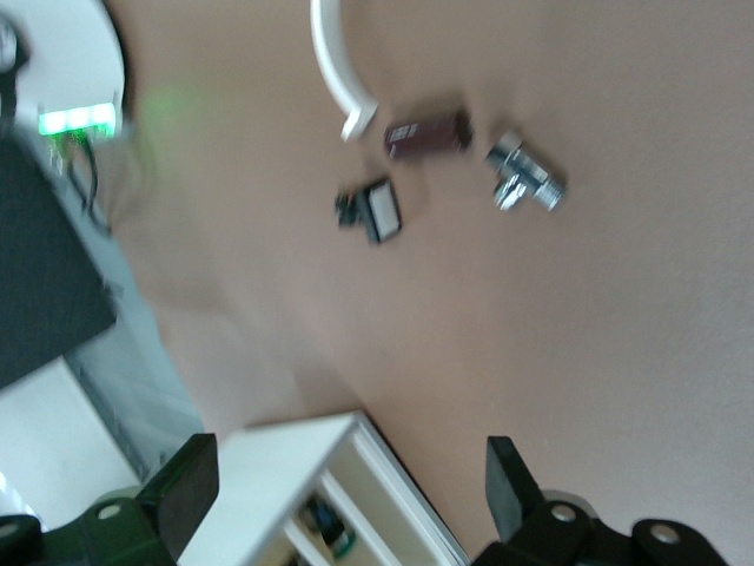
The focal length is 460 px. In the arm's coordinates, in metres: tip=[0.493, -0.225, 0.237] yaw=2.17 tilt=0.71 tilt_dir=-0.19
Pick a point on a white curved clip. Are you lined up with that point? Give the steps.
White curved clip: at (355, 100)
Spot straight below the gripper: (534, 217)
Error right in the image ≈ -0.146 m
Error up in the image ≈ 0.074 m
Image right, in the arm's axes = (cos(yaw), sin(yaw)) = (cos(2.17), sin(2.17)) = (-0.564, 0.826)
Image up, in the arm's axes = (-sin(yaw), cos(yaw)) = (-0.826, -0.564)
Move = error right × image right + error up × image up = -0.146 × (-0.564, 0.826) + 0.074 × (-0.826, -0.564) = (0.021, -0.162) m
Target = tip + move = (0.493, -0.225) + (0.021, -0.162) = (0.514, -0.387) m
Distance to move = √(0.021² + (-0.162)²) = 0.163 m
Lined up (within 0.02 m)? 0.163 ≥ 0.02, so no
